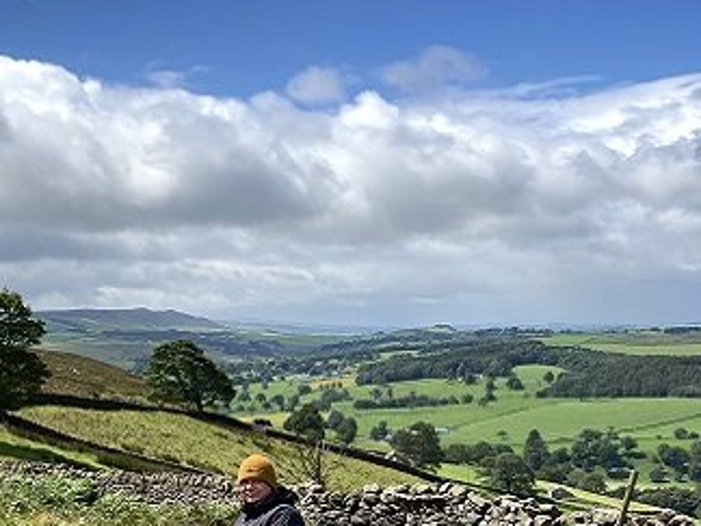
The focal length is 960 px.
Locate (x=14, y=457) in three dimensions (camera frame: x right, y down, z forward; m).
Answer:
(-17.06, 9.88, 46.53)

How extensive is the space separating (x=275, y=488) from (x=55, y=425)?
59912 millimetres

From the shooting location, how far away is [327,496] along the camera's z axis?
2509cm

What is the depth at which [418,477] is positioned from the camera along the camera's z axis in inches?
2811

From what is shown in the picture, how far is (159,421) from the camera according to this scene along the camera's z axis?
240ft

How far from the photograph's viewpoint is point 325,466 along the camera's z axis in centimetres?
6422

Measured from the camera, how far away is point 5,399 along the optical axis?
57.6 metres

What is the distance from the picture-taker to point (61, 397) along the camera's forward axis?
73.1m

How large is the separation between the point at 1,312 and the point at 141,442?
13598 mm

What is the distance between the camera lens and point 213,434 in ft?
242

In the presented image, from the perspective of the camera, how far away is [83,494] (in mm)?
28614

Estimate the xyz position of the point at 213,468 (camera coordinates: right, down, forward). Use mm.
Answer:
(-9087, 13599, 61965)

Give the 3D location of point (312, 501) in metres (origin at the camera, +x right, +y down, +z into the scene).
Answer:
(-1.03, 6.34, 25.19)

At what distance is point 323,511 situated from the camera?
2443 cm
